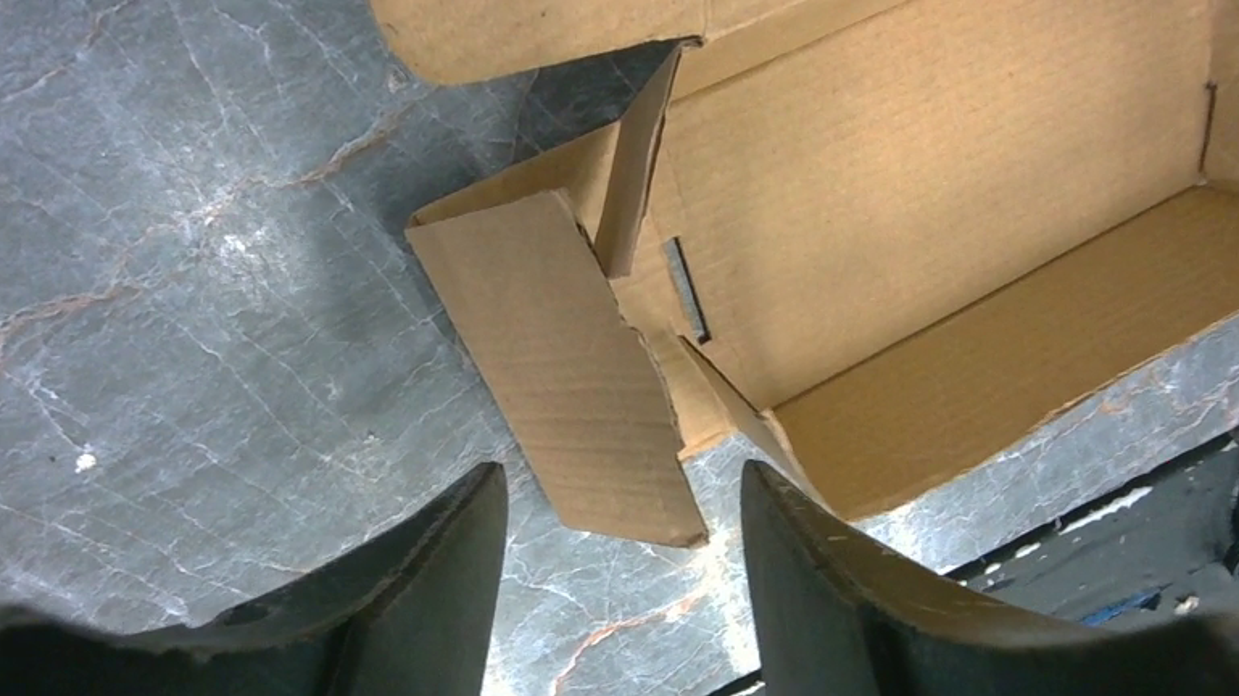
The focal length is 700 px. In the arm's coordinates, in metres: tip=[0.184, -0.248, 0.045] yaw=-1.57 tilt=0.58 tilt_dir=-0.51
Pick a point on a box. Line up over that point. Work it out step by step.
Box: pixel (919, 205)
Going straight down, the gripper lands at: (612, 462)
Gap right in the picture ~ 0.096 m
Gap up in the picture ~ 0.049 m
Picture right, in the arm's axes = (cos(yaw), sin(yaw)) = (cos(-1.57), sin(-1.57)) = (0.001, -1.000)
Picture up, in the arm's axes = (-sin(yaw), cos(yaw)) = (1.000, 0.001)
Move = gap right * picture right + gap up * picture up = 0.096 * (0.001, -1.000) + 0.049 * (1.000, 0.001) = (0.049, -0.096) m
Target = tip + move = (0.184, -0.248) + (0.049, -0.096) = (0.233, -0.344) m
Length of the move = sqrt(0.049**2 + (-0.096)**2) = 0.108 m
Lined up before the move (within 0.02 m)? 0.108 >= 0.02, so no
